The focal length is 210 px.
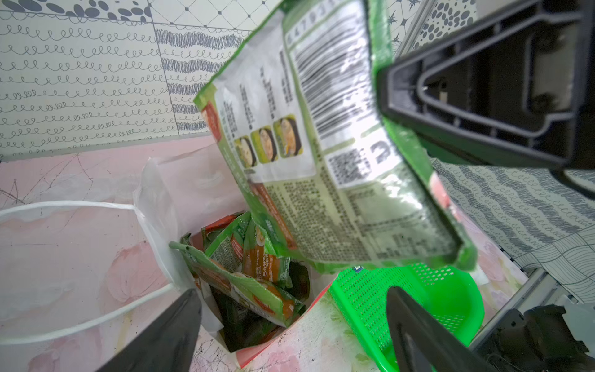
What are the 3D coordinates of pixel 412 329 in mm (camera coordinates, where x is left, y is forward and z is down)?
(-43, 76, 50)

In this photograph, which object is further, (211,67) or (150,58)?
(211,67)

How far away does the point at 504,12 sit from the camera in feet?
0.243

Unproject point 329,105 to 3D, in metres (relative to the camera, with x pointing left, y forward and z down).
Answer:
(-0.013, 0.077, -0.026)

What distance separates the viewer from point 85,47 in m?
0.420

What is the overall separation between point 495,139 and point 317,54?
7.4 cm

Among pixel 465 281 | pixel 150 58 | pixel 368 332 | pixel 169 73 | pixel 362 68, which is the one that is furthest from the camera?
pixel 169 73

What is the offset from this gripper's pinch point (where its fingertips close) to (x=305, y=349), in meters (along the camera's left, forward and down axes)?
(-0.021, 0.269, 0.226)

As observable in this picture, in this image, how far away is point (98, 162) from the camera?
50.7cm

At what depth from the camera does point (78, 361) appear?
30.2cm

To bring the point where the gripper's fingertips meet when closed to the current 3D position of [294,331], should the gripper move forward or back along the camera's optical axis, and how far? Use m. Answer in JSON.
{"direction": "forward", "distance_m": 0.282}

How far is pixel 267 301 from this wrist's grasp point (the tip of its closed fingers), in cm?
9.1

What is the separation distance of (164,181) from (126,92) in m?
0.402

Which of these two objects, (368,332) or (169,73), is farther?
(169,73)

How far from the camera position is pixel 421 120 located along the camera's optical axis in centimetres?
7.6

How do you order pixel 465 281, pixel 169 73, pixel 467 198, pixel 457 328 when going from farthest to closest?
pixel 467 198, pixel 169 73, pixel 465 281, pixel 457 328

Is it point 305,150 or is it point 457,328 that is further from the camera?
point 457,328

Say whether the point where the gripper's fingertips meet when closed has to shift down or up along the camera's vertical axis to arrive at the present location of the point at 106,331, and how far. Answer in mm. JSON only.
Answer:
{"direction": "down", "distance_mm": 171}

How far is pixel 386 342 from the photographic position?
394 millimetres

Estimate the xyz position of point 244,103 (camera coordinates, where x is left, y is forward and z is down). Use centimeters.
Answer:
(2.5, 10.5, -3.7)

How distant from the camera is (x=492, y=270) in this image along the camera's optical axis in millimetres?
549

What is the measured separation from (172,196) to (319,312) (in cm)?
32.9

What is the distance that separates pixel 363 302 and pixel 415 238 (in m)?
0.422

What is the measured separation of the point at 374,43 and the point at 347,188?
4.8 centimetres

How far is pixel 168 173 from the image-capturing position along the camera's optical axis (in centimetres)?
25.2

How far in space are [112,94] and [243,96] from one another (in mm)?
582

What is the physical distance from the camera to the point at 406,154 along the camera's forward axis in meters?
0.075
